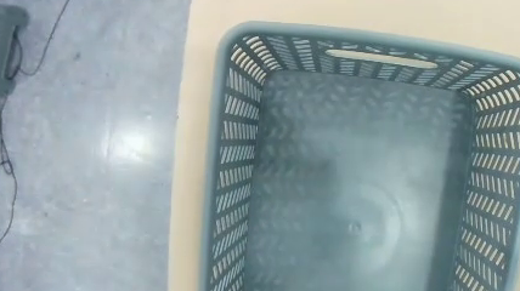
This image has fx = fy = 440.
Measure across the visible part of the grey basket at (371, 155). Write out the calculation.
Actual span ≈ 21.9 cm
Opposite edges: (206, 222), (518, 252)
Span in the image = √((518 - 206)² + (252 - 222)²) = 313 px
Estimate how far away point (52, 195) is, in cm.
131.6
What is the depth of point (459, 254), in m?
0.40
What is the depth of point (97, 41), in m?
1.24
